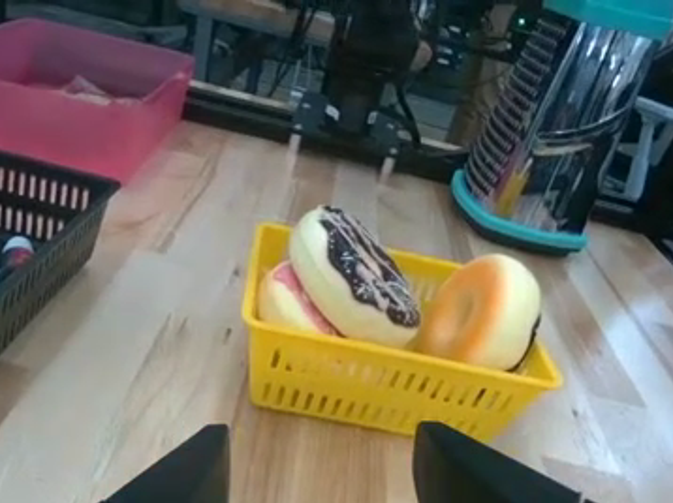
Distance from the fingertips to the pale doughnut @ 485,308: 217 mm.
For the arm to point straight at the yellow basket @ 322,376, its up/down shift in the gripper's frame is 57 mm down.
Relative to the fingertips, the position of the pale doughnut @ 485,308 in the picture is higher.
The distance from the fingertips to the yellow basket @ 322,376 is 179 mm.
